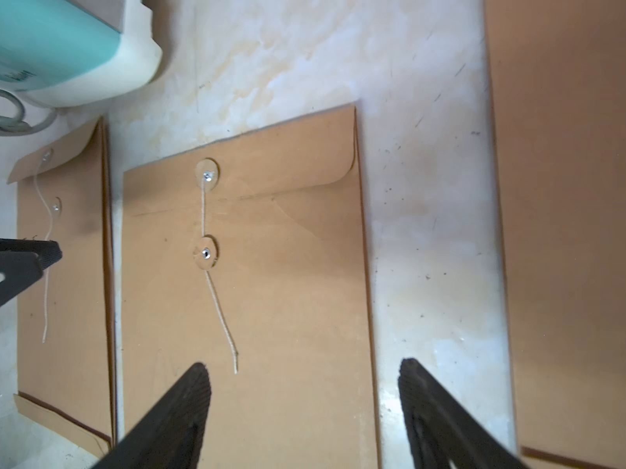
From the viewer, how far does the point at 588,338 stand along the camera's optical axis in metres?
0.119

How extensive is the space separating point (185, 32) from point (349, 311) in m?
0.260

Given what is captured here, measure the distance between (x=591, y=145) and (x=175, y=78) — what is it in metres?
0.287

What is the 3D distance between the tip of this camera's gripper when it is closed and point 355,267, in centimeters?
7.6

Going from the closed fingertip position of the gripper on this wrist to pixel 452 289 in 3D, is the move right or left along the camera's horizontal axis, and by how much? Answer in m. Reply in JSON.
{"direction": "right", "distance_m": 0.076}

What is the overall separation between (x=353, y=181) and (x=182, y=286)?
0.167 metres

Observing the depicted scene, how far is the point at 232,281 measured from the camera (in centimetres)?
20.1

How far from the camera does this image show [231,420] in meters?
0.199

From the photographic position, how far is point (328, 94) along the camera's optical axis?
17.0cm

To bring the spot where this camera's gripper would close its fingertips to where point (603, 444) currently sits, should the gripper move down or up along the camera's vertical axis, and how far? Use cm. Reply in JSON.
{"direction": "down", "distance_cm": 3.4}

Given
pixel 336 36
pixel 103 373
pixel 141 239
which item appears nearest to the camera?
pixel 336 36

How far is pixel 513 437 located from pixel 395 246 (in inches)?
3.89

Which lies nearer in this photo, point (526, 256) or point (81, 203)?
point (526, 256)

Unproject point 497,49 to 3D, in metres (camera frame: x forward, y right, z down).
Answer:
(0.131, 0.091, -0.086)

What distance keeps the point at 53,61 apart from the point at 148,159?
0.102 m

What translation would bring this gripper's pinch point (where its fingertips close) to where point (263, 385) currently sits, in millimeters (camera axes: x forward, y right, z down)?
(91, -32, 51)

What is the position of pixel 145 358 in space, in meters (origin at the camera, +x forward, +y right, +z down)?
(0.244, -0.158, 0.108)

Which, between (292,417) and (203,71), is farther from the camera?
(203,71)

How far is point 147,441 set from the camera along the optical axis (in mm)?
62

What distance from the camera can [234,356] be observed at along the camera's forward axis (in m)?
0.198

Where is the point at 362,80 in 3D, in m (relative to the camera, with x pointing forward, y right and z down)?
(0.160, 0.030, -0.089)

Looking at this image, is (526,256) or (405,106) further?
(405,106)

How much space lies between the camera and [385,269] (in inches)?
6.12

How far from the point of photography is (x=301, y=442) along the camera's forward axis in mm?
176

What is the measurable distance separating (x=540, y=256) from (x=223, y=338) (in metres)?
0.202

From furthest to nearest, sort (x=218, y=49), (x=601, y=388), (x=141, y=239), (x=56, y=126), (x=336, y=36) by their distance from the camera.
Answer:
(x=56, y=126) > (x=141, y=239) > (x=218, y=49) > (x=336, y=36) > (x=601, y=388)

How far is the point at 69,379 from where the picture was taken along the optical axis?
300mm
